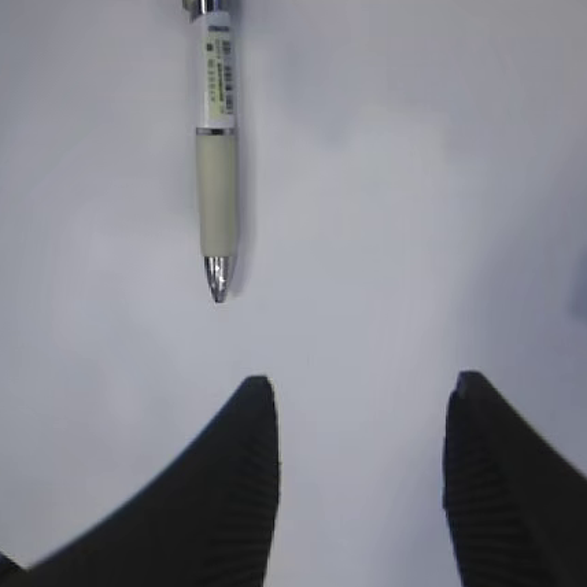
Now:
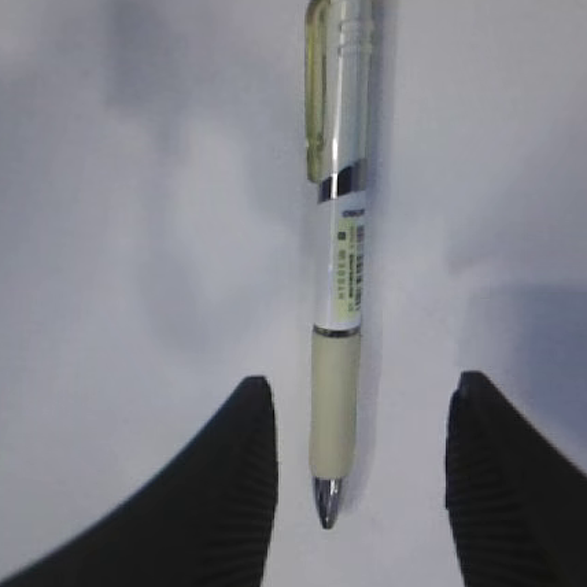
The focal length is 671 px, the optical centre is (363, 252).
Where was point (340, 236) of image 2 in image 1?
[208, 48]
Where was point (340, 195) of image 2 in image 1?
[208, 12]
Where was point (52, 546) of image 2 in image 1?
[3, 348]
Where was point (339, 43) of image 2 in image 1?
out of view
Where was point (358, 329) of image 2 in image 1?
[234, 130]
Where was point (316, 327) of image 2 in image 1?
[197, 129]
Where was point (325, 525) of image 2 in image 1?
[217, 299]
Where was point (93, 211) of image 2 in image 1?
[16, 51]
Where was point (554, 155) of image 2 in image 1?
out of view
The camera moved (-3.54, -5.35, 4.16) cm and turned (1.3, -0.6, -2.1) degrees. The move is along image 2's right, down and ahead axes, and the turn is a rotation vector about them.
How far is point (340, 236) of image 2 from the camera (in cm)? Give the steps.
Match in image 1: (208, 48)
Lens distortion: small
Corrected for the turn = (208, 48) rotated by (-1.3, 0.6, 2.1) degrees = (224, 60)
Shift in y = 60 - 236 = -176 px
Pixels from centre = 60 - 252 = -192 px
Depth = (focal length * move down - pixels from centre * move ahead) / shift = (671 * (-5.35) - (-192) * 4.16) / (-176) = (-3589.85 - (-798.72)) / (-176) = -2791.13 / (-176) = 15.9 cm
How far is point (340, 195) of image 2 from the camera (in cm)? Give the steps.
Match in image 1: (208, 12)
Lens distortion: small
Corrected for the turn = (208, 12) rotated by (-1.3, 0.6, 2.1) degrees = (225, 24)
Shift in y = 24 - 195 = -171 px
Pixels from centre = 24 - 252 = -228 px
Depth = (focal length * move down - pixels from centre * move ahead) / shift = (671 * (-5.35) - (-228) * 4.16) / (-171) = (-3589.85 - (-948.48)) / (-171) = -2641.37 / (-171) = 15.4 cm
